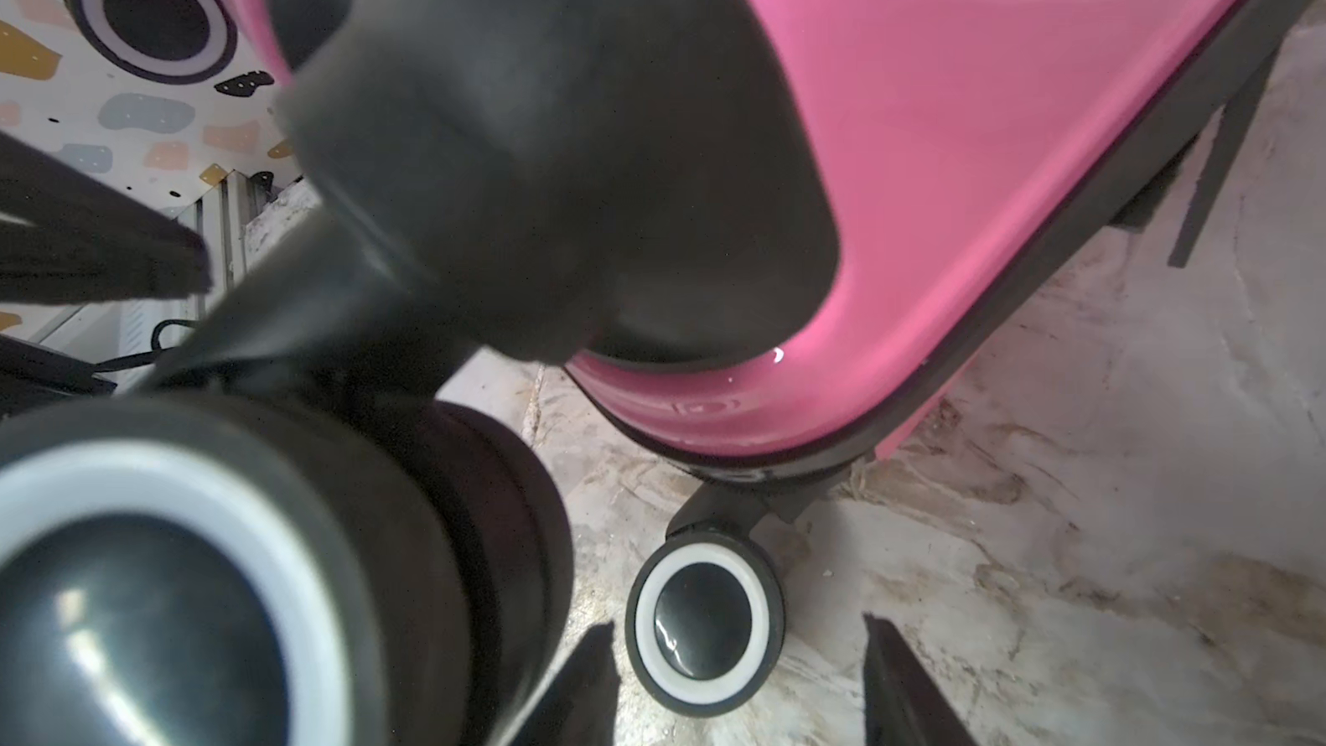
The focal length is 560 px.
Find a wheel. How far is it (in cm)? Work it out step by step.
Position in the image: (708, 597)
Edge pixels: (625, 623), (784, 623)
Span in pixels = 784 - 625 = 159 px
Real span ≈ 5.2 cm
Distance = focal length * real span / span in pixels = 560 * 5.2 / 159 = 18.3 cm
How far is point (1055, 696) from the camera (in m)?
0.192
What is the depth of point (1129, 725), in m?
0.184
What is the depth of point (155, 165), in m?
0.518
